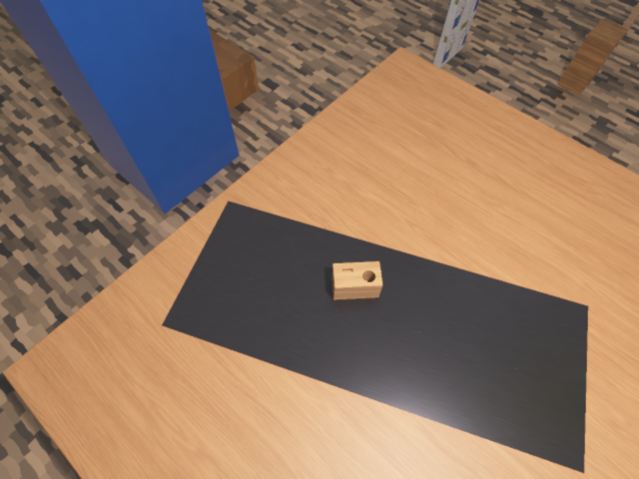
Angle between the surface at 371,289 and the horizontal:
88 deg
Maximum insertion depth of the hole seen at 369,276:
43 millimetres
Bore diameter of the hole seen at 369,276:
22 millimetres
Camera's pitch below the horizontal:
61 deg
